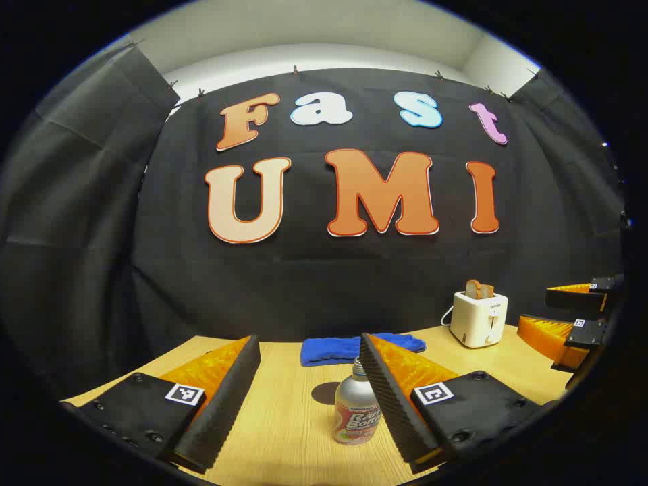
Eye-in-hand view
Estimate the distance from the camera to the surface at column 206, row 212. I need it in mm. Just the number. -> 652
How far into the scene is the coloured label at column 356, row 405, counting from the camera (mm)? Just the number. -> 175
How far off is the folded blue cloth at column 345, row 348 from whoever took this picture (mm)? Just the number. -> 536
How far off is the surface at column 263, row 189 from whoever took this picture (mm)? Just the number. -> 660
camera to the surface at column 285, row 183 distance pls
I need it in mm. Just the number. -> 661
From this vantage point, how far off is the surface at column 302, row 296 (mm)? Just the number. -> 643
